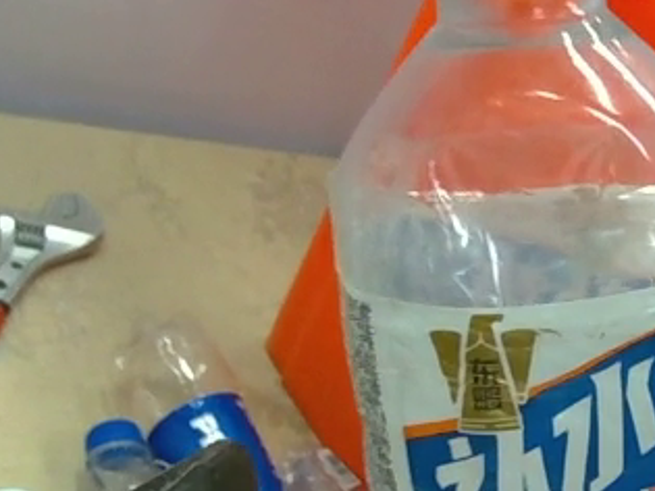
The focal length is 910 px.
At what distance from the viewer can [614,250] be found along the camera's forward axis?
0.376ft

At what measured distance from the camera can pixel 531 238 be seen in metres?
0.117

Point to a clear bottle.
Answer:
(549, 429)

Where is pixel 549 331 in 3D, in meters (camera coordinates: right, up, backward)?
(0.029, -0.011, -0.114)

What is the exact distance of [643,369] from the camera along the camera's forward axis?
11.4 cm

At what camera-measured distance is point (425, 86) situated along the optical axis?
12.9cm

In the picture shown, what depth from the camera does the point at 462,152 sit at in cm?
12.3

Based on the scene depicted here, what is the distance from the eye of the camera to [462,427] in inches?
4.67

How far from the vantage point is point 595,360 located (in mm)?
114

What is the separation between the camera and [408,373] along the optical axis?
121mm

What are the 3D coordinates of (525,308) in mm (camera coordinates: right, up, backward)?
(26, -8, -114)

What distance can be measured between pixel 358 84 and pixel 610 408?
2.324ft
